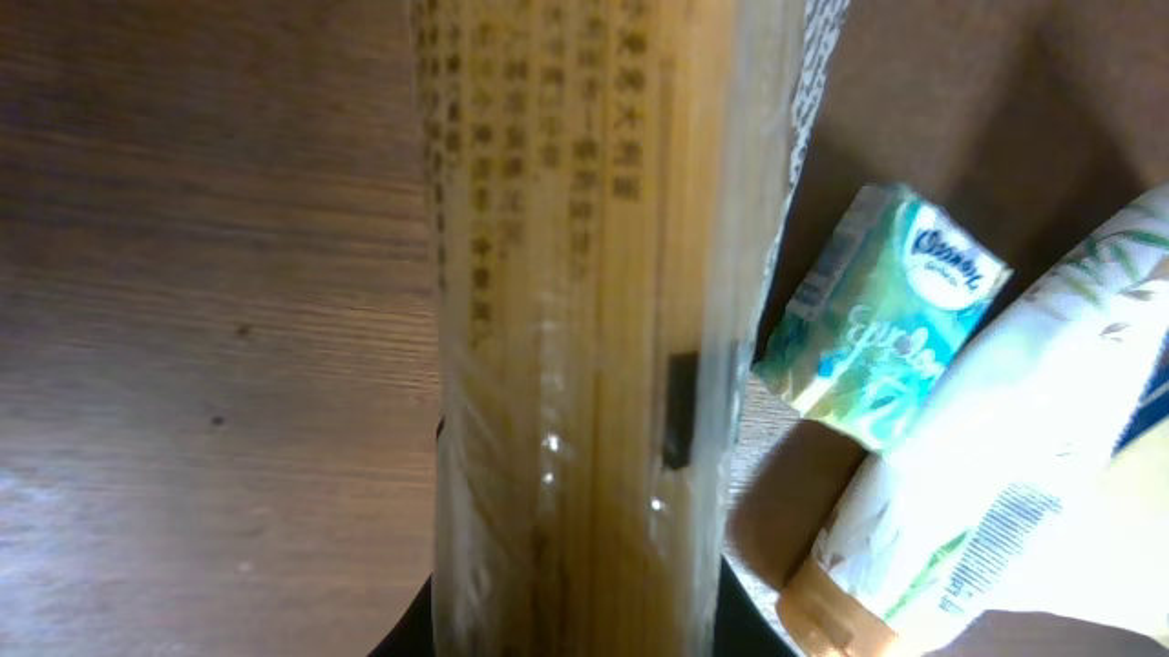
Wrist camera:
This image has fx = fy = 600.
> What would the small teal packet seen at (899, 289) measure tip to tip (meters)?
0.075 meters.
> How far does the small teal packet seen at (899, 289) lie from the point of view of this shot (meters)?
0.182 meters.
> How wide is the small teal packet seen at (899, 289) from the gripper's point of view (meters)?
0.051 meters.
